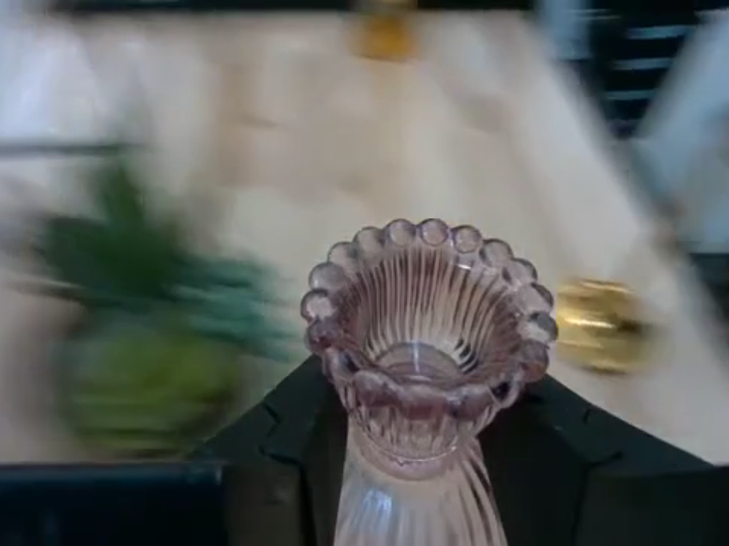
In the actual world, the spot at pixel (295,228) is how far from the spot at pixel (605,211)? about 25.0 cm
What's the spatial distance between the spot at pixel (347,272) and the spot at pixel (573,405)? about 4.1 cm
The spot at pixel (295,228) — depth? about 37.7 cm
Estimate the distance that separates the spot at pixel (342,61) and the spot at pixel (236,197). about 21.6 cm
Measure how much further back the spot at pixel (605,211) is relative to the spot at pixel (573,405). about 32.3 cm
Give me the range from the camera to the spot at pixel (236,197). about 39.7 cm
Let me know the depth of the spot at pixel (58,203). about 38.6 cm
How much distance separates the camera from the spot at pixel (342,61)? about 51.6 cm
